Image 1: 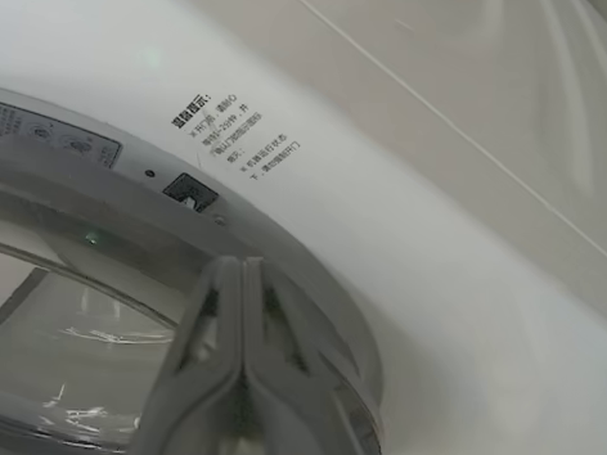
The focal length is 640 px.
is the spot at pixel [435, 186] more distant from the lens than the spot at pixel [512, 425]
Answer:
no
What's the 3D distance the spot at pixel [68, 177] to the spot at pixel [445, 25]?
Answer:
8.6in
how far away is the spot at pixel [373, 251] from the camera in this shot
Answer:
11.2in
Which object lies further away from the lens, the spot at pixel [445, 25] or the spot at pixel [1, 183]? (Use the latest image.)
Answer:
the spot at pixel [445, 25]
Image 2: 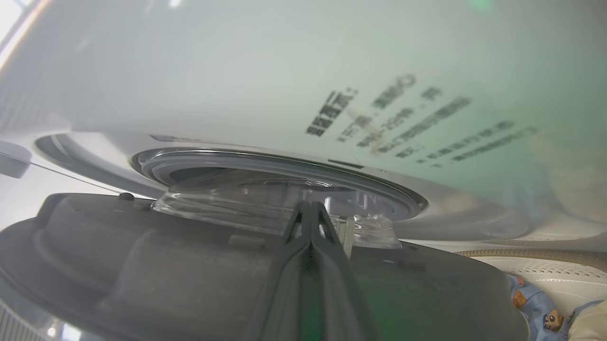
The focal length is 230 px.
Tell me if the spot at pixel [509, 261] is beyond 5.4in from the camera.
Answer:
yes
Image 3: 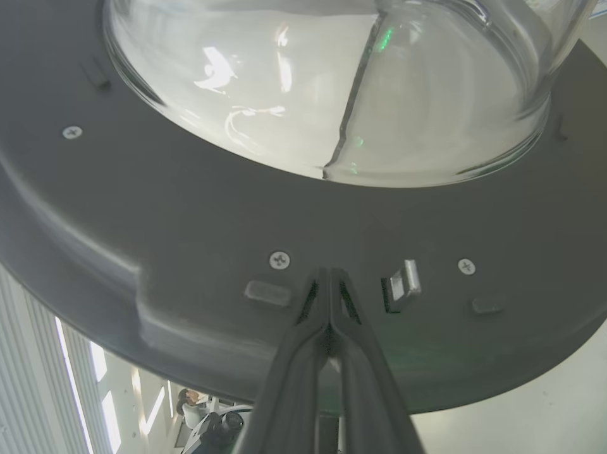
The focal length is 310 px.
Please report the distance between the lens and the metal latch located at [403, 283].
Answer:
4.2in
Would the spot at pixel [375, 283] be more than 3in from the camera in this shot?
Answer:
yes
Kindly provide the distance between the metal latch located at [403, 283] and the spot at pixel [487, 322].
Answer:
1.3in
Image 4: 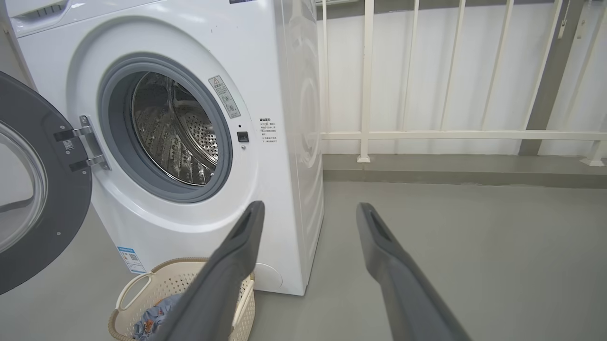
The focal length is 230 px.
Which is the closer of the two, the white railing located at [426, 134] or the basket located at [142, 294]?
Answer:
the basket
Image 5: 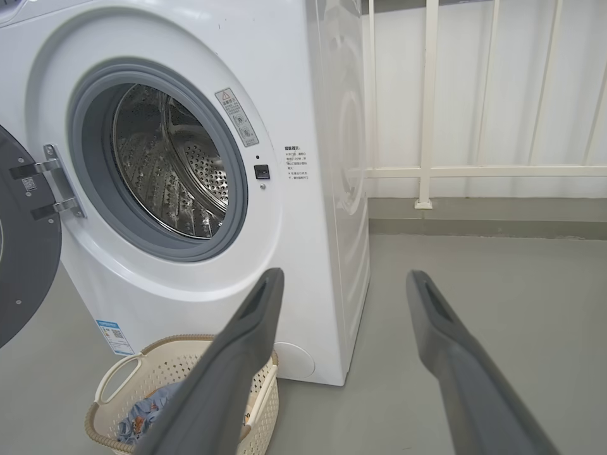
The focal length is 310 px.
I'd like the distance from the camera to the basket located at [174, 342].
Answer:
25.3in
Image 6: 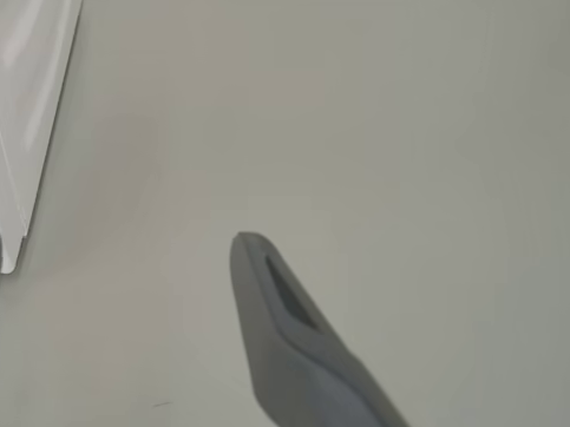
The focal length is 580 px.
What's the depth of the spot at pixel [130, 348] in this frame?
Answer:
17.1in
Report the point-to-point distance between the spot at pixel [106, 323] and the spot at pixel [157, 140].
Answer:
7.8in
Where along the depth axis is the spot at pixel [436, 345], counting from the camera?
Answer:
19.1in
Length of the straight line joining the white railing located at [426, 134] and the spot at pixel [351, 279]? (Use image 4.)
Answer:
33.7in
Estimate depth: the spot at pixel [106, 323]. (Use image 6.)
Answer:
17.4in
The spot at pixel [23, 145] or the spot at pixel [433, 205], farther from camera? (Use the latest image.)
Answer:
the spot at pixel [433, 205]
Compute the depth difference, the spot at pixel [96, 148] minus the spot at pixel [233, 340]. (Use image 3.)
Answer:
1.0in
